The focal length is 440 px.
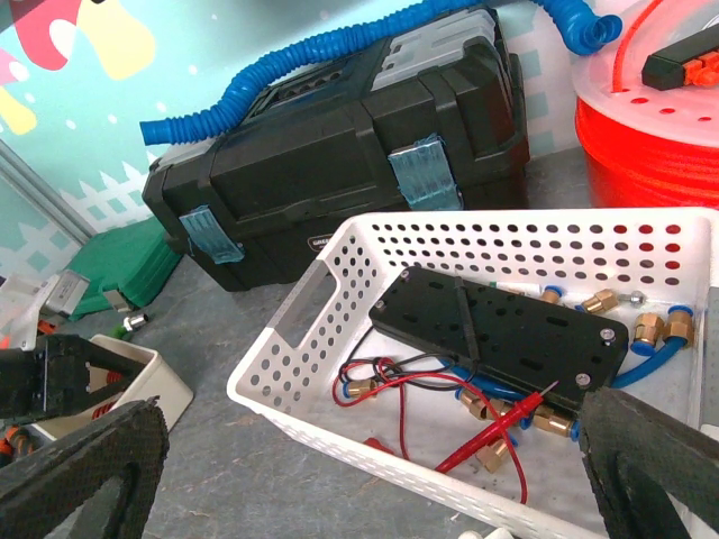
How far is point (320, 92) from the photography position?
0.422 m

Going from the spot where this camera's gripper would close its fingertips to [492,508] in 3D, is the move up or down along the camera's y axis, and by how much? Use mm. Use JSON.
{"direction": "down", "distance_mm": 83}

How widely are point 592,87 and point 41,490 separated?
393 millimetres

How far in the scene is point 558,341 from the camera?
0.300m

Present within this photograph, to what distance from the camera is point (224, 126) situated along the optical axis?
17.57 inches

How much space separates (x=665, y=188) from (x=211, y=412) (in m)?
0.430

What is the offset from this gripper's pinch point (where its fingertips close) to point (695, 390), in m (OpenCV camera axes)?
(0.180, 0.032, 0.134)

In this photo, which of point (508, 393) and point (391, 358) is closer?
point (508, 393)

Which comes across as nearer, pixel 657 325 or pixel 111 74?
pixel 657 325

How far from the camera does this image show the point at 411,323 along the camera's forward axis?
369 mm

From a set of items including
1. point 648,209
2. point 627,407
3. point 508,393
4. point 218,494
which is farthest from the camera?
point 218,494

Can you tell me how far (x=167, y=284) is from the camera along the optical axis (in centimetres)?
67.9

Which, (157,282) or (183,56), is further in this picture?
(157,282)

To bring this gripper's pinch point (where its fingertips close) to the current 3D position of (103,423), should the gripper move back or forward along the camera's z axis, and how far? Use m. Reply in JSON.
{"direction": "back", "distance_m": 0.018}

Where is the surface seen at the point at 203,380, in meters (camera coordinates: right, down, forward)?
(-0.168, 0.124, 0.479)

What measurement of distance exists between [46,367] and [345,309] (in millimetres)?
255

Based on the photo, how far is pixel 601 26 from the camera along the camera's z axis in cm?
34.7

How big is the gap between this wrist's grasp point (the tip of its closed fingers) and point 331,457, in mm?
277

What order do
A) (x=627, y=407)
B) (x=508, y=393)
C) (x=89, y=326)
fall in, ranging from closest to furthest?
(x=627, y=407) < (x=508, y=393) < (x=89, y=326)

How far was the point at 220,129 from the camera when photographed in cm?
44.7

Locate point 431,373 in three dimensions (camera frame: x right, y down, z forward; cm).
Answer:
(5.9, 8.3, 34.0)

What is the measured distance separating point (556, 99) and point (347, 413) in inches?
16.71

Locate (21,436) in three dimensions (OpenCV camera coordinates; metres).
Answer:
(-0.402, 0.203, 0.518)

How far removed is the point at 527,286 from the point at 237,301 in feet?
1.166

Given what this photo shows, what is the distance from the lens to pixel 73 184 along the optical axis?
78.4 centimetres

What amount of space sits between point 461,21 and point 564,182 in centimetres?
19.7

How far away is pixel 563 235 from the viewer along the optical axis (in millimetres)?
322
